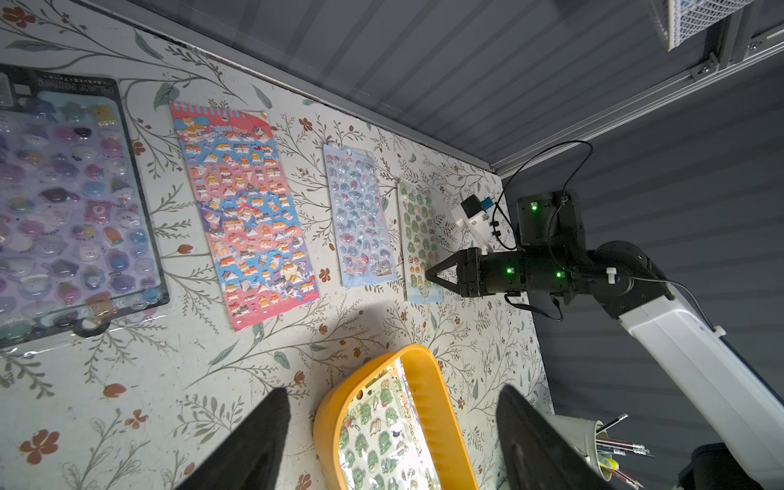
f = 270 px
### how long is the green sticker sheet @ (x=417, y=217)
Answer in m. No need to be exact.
0.20 m

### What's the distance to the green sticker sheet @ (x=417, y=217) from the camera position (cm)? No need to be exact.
49 cm

